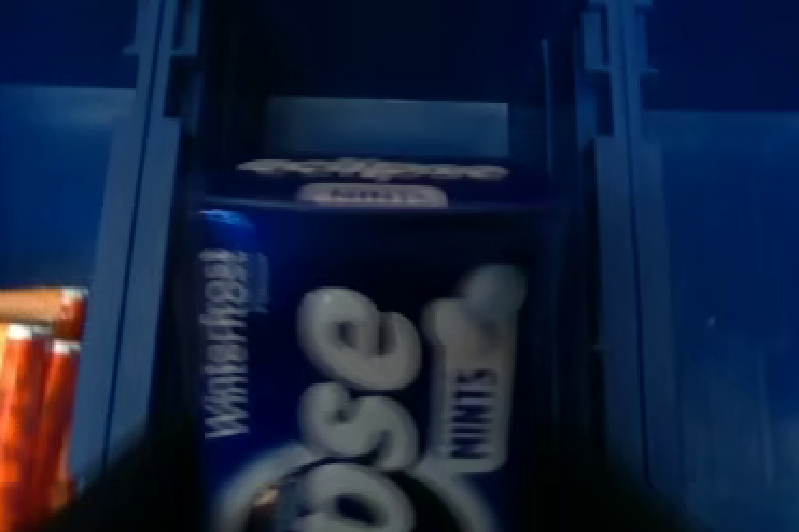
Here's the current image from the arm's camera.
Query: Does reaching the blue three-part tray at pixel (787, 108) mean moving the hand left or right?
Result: Right.
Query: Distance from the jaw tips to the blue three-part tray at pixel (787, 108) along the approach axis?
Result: About 13.7 cm.
